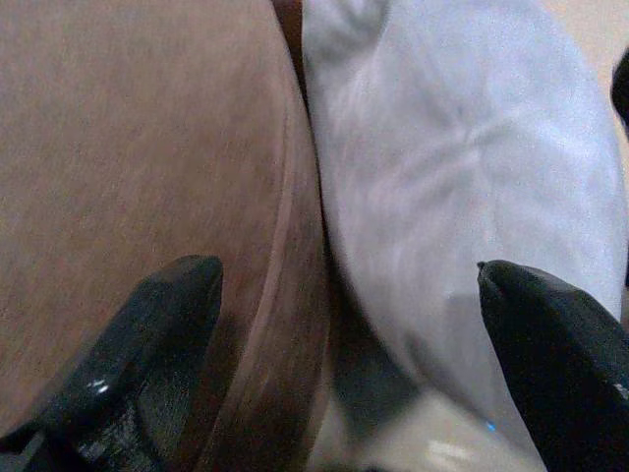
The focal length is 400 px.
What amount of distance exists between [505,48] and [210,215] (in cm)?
14.6

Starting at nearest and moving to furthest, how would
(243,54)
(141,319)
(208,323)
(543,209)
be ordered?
(141,319), (208,323), (543,209), (243,54)

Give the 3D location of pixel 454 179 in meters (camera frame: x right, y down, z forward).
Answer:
(0.058, -0.024, 0.171)

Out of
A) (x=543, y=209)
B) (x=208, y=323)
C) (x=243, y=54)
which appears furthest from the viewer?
(x=243, y=54)

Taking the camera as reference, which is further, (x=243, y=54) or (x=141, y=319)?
(x=243, y=54)

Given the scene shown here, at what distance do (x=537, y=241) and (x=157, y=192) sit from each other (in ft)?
0.465

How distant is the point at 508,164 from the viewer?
15.9 centimetres

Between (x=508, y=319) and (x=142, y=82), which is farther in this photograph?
(x=142, y=82)

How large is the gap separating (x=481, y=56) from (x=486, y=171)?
55mm

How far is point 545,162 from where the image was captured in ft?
0.507

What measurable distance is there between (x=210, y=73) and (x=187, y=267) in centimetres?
13.0

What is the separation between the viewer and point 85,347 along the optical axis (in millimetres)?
66

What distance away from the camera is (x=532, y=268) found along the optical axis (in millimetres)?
93

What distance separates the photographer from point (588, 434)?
0.068m

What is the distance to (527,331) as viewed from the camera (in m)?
0.083

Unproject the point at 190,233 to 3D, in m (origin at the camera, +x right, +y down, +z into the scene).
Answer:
(-0.050, -0.001, 0.159)

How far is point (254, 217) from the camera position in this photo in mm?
170

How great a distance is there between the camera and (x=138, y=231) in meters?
0.153

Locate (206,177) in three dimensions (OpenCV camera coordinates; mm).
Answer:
(-47, -25, 171)

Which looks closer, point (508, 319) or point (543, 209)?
point (508, 319)

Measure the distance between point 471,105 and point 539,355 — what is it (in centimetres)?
12.7

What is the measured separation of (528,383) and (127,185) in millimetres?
151

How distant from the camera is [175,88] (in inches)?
7.18
